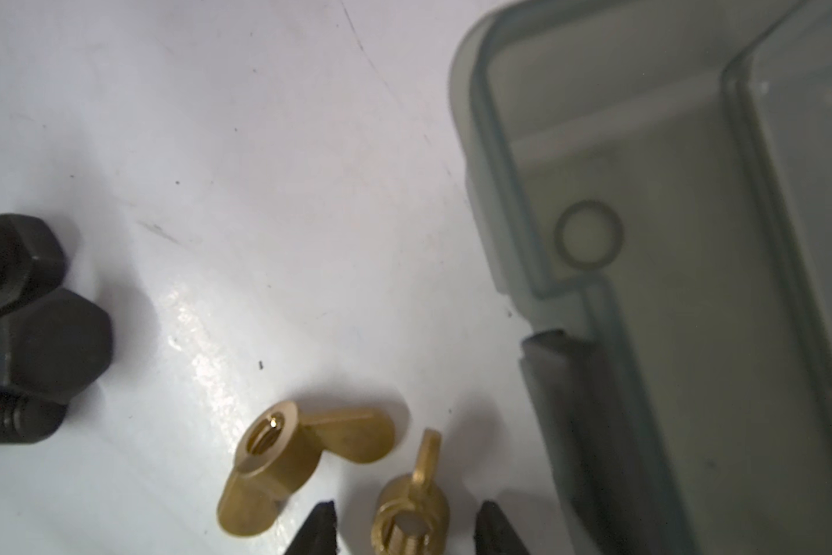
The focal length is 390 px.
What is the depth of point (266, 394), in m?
0.101
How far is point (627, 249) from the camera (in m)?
0.090
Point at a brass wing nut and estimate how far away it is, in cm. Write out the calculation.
Position in the image: (282, 445)
Edges: (220, 499), (364, 408)
Apparent size = sqrt((364 - 220)^2 + (499 - 408)^2) = 170 px
Real size ≈ 3.8 cm
Depth = focal length * real size / apparent size = 390 * 3.8 / 170 = 8.7 cm
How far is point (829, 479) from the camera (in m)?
0.085
